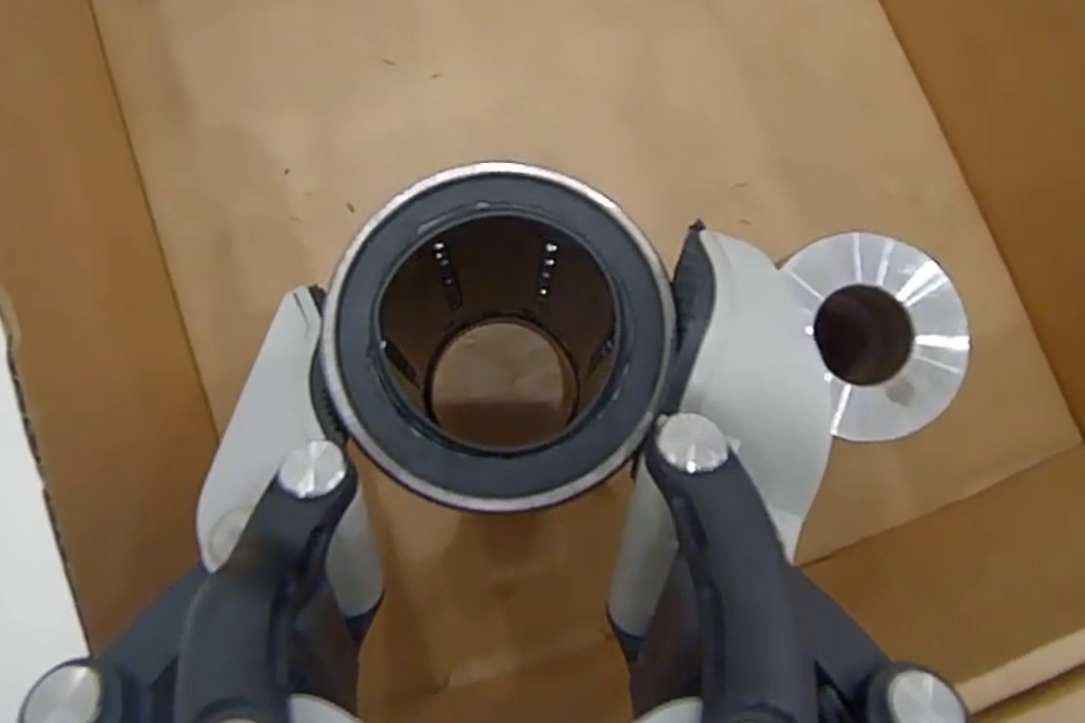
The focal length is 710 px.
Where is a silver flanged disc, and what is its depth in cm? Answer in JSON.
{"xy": [884, 314], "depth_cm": 12.8}
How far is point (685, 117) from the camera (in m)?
0.18
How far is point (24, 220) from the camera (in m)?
0.13
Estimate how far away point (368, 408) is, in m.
0.10
